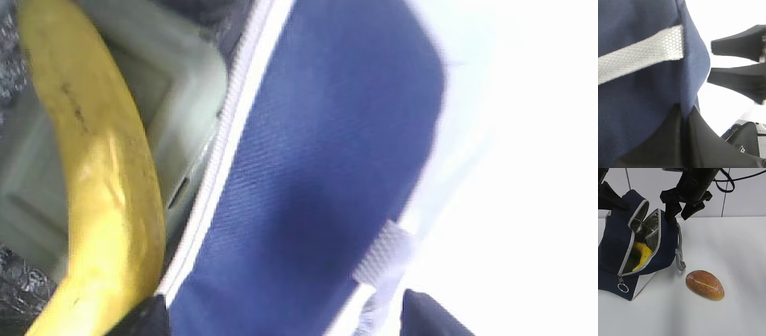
Q: Does the ray from the fingers go within 1.9 inches of the yellow banana @ (99, 196)? Return a boolean.
A: False
Q: Does the ray from the fingers go within 1.2 inches of the lunch box @ (161, 93)? Return a boolean.
A: False
Q: remaining gripper advance to the lunch box @ (161, 93)? In inches, please. Tell me briefly.
A: 6.6 inches.
